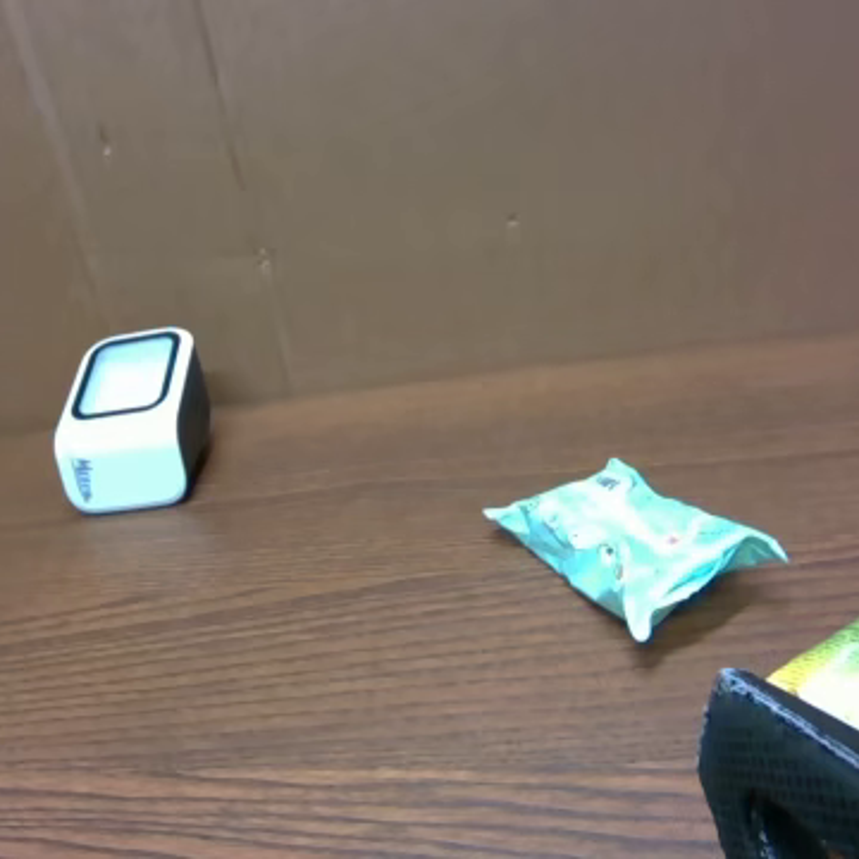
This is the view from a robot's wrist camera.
[request] am i left of the teal packet
[reply] Yes
[request] Tell me how far into the scene the teal packet sits, measured from the camera. Measure in inches. Digits only.
[reply] 13.7
